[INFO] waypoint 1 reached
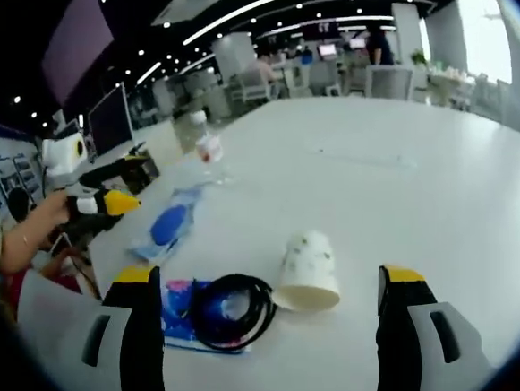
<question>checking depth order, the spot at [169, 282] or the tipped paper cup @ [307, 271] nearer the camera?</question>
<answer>the tipped paper cup @ [307, 271]</answer>
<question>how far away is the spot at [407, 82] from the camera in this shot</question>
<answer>~0.90 m</answer>
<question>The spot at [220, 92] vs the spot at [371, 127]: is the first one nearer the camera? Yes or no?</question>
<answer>no</answer>
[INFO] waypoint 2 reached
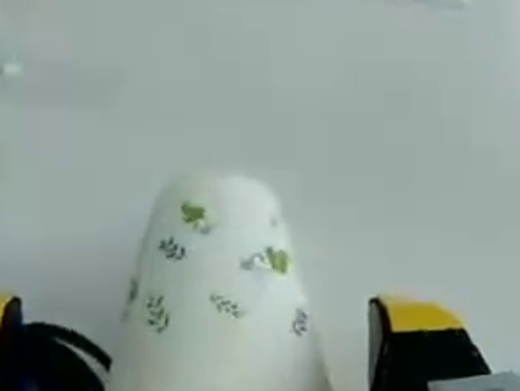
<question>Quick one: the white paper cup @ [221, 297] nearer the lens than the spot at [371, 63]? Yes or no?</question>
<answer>yes</answer>
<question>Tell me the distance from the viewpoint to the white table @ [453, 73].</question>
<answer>~0.22 m</answer>
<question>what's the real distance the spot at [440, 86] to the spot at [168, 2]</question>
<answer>~0.25 m</answer>
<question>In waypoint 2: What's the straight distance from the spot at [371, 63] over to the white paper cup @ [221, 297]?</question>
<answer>~0.20 m</answer>
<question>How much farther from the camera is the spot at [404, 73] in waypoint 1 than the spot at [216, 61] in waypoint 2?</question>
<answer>0.60 m</answer>
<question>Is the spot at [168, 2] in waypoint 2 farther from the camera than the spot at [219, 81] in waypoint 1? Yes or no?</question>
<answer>no</answer>
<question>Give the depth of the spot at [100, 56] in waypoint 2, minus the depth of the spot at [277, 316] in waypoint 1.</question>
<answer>0.08 m</answer>
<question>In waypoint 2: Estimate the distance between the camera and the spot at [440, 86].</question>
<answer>~0.22 m</answer>
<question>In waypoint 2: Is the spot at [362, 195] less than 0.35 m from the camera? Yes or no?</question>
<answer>yes</answer>
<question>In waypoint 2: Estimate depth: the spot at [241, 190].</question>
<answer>~0.13 m</answer>
